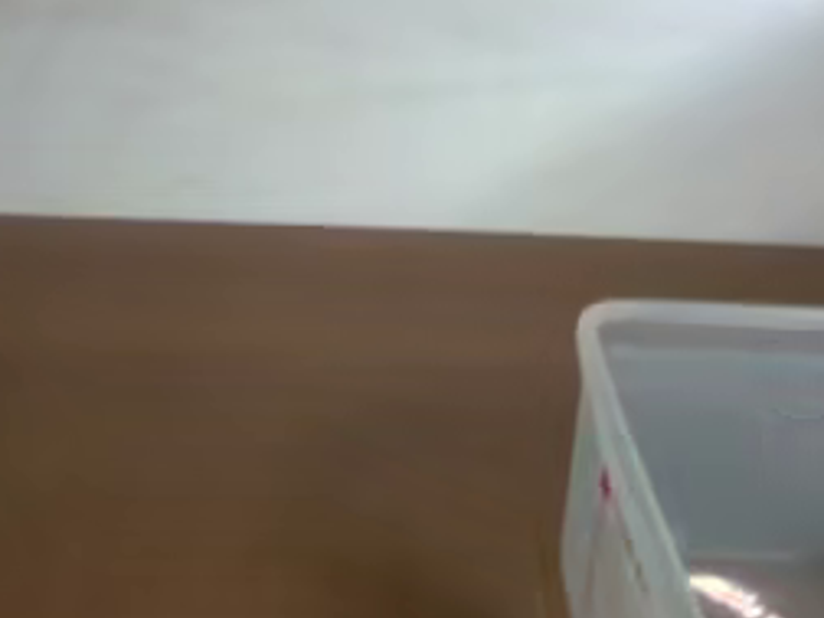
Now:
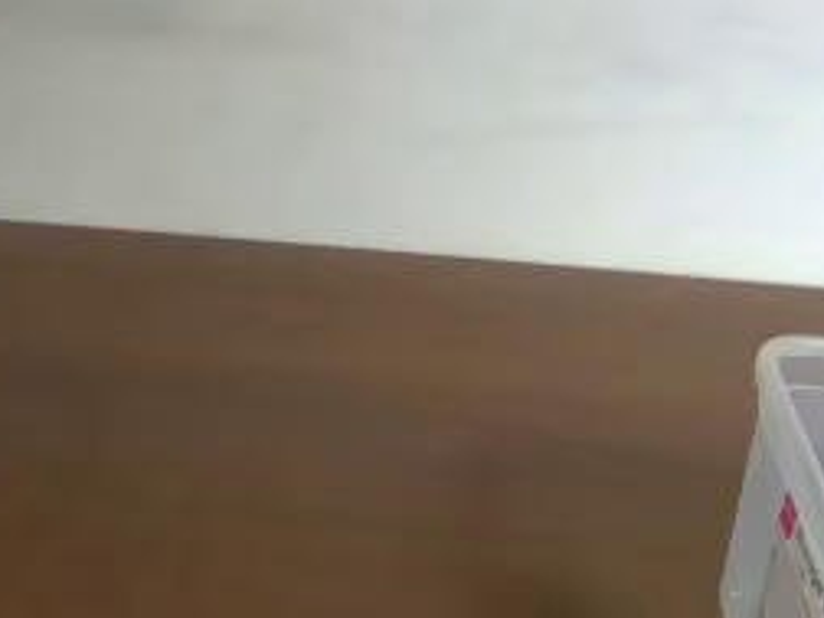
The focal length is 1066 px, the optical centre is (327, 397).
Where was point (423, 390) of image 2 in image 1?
[275, 370]
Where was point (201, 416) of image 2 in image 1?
[50, 412]
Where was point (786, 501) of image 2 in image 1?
[603, 466]
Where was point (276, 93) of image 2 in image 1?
[113, 72]
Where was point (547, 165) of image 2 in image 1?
[391, 134]
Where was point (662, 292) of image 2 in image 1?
[509, 255]
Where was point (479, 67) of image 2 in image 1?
[316, 39]
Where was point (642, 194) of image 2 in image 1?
[485, 159]
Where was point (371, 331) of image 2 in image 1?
[222, 312]
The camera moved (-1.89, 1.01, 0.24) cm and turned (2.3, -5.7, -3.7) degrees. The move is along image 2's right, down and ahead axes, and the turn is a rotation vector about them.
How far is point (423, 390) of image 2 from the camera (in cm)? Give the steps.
In image 1: (275, 370)
Lens distortion: small
Without the rotation = (275, 370) rotated by (-2.3, 5.7, 3.7) degrees = (382, 413)
Parallax in x = 382 - 423 = -41 px
Pixels from centre = 382 - 327 = 55 px
Depth = (focal length * move right - pixels from centre * move ahead) / parallax = (1066 * (-1.89) - 55 * 0.24) / (-41) = (-2014.74 - 13.2) / (-41) = -2027.94 / (-41) = 49.5 cm
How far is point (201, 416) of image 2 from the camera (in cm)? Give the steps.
In image 1: (50, 412)
Lens distortion: small
Without the rotation = (50, 412) rotated by (-2.3, 5.7, 3.7) degrees = (159, 440)
Parallax in x = 159 - 201 = -42 px
Pixels from centre = 159 - 327 = -168 px
Depth = (focal length * move right - pixels from centre * move ahead) / parallax = (1066 * (-1.89) - (-168) * 0.24) / (-42) = (-2014.74 - (-40.32)) / (-42) = -1974.42 / (-42) = 47.0 cm
